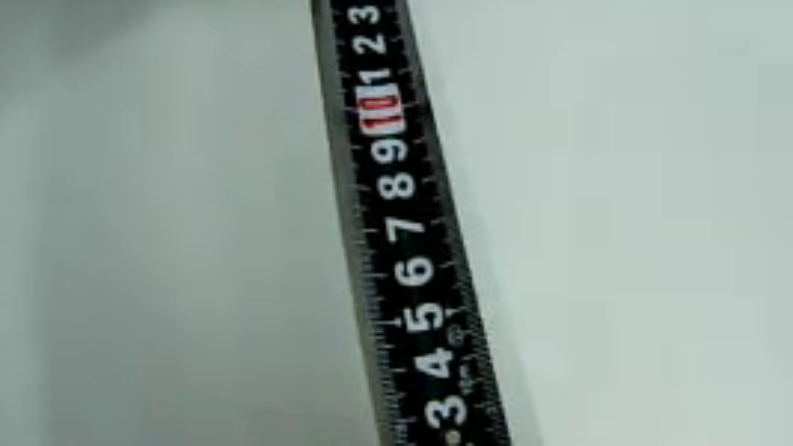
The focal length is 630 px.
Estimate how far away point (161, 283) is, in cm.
14.2
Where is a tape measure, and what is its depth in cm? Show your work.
Location: (423, 331)
Edges: (346, 227), (450, 202)
Size in pixels = √((450 − 346)² + (227 − 202)²) = 107 px
True size ≈ 2.1 cm
Distance from the camera = focal length × true size / size in pixels = 630 × 2.1 / 107 = 12.4 cm
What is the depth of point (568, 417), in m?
0.131
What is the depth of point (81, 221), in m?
0.149
